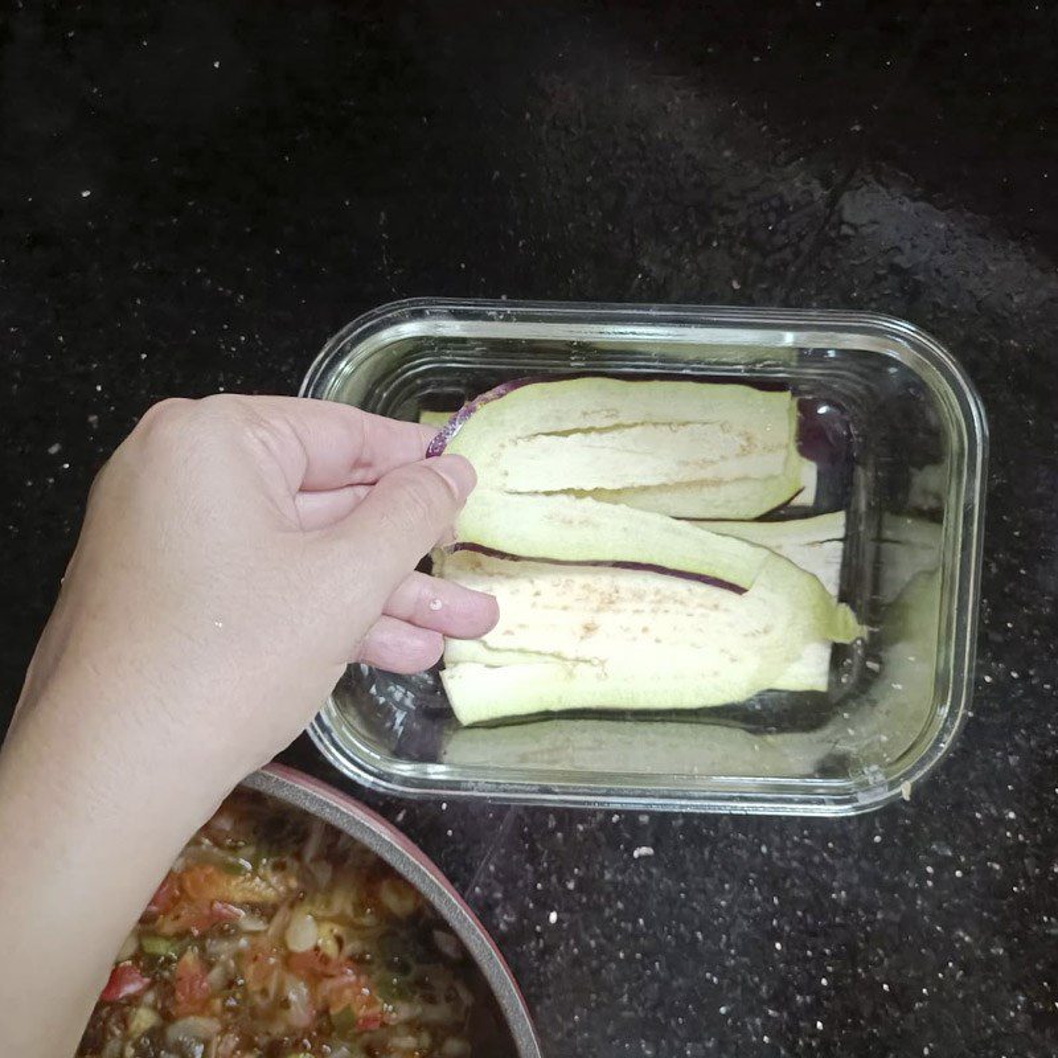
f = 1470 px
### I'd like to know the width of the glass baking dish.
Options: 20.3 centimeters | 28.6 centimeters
20.3 centimeters

